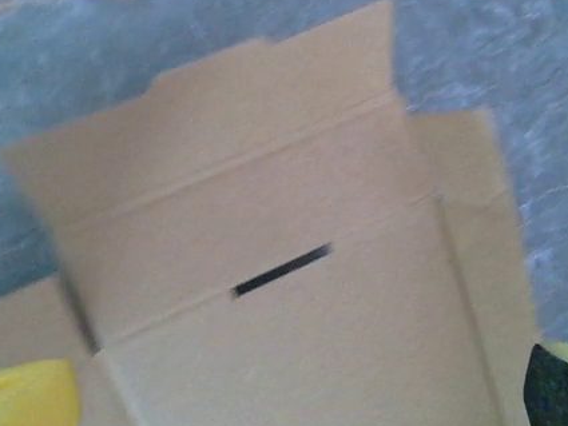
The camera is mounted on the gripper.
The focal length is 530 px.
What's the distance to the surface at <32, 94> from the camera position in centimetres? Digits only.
20
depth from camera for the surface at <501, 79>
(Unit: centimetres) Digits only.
31
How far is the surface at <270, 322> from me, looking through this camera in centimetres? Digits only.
20
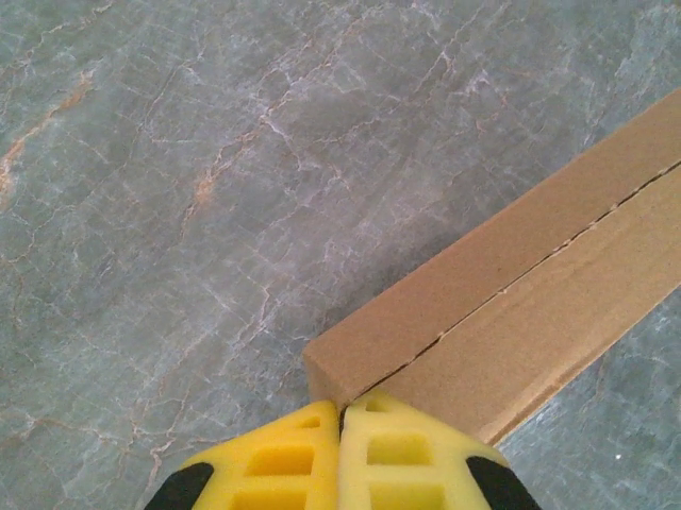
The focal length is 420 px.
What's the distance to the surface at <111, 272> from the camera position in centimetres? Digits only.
24
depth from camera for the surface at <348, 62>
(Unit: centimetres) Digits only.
29
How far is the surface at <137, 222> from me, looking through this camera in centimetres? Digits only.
25
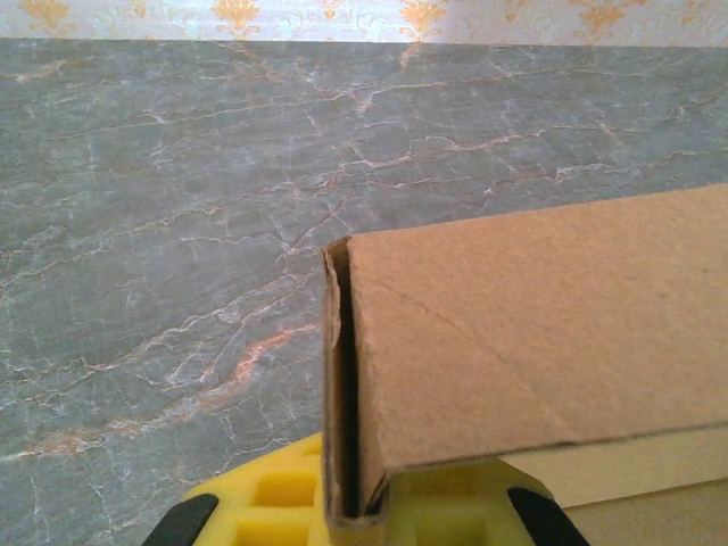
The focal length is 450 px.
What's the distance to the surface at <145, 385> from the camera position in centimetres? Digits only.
19
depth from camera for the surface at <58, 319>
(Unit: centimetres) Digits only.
21
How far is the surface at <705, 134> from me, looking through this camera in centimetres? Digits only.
30
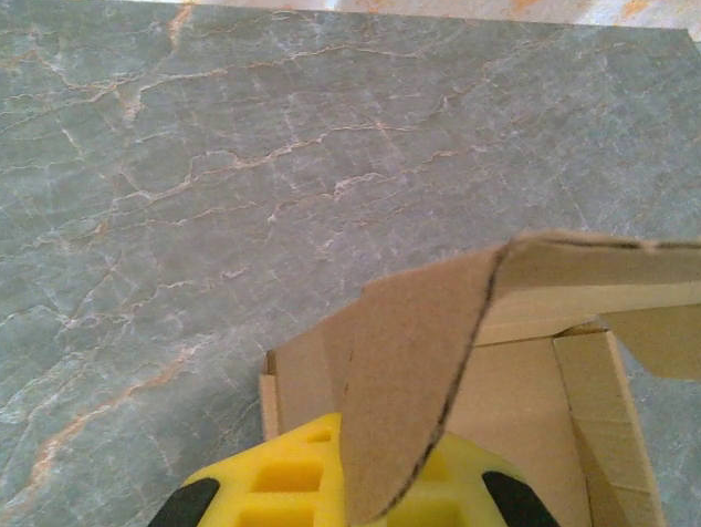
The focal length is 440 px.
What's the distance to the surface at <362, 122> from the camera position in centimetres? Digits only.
32
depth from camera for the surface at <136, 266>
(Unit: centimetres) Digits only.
24
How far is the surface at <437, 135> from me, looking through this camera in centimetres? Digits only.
33
